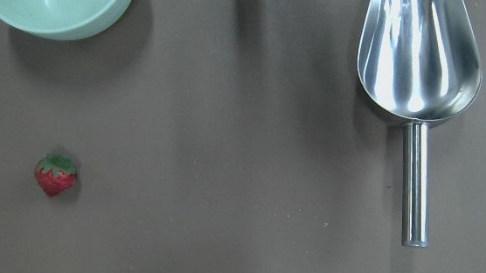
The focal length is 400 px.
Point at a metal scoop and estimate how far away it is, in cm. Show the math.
Pixel: (420, 65)
Edge pixels: (383, 115), (477, 91)
Span in pixels = sqrt((477 - 383)**2 + (115 - 91)**2) = 97 px
True span ~ 7.4 cm
Depth = focal length * true span / span in pixels = 400 * 7.4 / 97 = 30.5 cm
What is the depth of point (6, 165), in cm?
36.3
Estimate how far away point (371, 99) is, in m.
0.317
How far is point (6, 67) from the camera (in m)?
0.372
